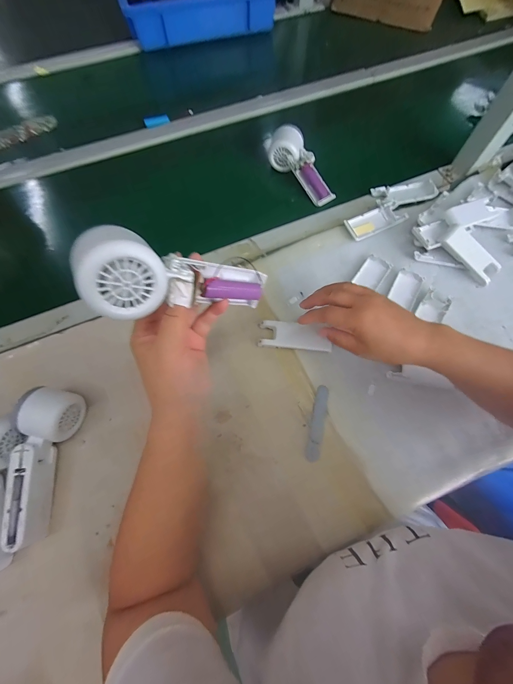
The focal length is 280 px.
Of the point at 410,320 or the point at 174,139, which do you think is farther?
the point at 174,139

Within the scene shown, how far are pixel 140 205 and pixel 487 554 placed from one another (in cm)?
81.5

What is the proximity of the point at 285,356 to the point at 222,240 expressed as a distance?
1.623ft

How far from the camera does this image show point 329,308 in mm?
329

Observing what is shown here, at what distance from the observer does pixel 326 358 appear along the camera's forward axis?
0.39 metres

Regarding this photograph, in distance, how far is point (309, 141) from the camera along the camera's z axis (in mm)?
824

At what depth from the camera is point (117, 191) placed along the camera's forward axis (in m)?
0.65

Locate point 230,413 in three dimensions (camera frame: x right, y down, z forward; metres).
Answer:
(-0.034, 0.093, 0.365)

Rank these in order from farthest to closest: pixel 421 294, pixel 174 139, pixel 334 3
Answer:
1. pixel 334 3
2. pixel 174 139
3. pixel 421 294

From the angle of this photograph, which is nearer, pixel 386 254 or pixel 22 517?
pixel 22 517

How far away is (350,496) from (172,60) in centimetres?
105.3

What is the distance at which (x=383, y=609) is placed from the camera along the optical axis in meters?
0.20

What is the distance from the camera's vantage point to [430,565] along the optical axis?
0.23 metres

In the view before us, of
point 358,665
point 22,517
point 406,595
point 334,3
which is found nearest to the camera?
point 358,665

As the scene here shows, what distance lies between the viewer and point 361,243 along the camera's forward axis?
1.499 ft

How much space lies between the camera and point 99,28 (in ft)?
2.60

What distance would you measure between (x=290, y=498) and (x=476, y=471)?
22.9 cm

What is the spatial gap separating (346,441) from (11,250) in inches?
34.67

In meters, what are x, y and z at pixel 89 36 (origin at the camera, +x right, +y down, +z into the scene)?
(-0.476, -0.873, 0.804)

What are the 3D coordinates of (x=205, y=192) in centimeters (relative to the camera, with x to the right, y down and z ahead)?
(-13.0, -37.9, 71.3)

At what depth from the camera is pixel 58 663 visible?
287 mm

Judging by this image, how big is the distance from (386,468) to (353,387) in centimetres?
10.5

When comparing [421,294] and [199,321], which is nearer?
[199,321]
